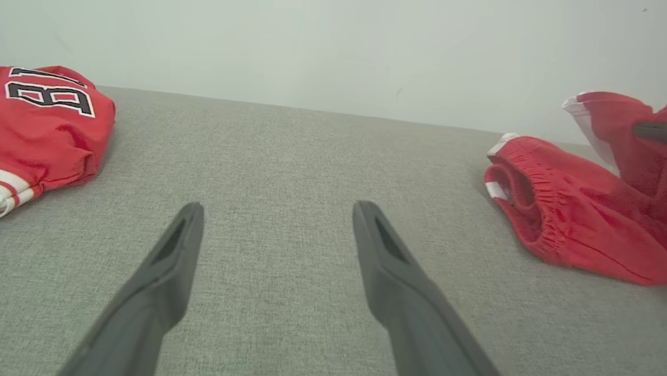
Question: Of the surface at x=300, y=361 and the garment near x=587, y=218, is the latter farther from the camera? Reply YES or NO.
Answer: YES

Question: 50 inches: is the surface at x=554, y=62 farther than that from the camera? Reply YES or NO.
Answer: NO

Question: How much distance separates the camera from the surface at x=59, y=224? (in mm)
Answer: about 221 millimeters

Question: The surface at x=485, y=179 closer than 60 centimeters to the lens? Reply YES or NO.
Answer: YES

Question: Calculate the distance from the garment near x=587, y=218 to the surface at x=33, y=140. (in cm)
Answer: about 39.9 centimeters

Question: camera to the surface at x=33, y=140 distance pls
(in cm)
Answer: about 22.9 centimeters

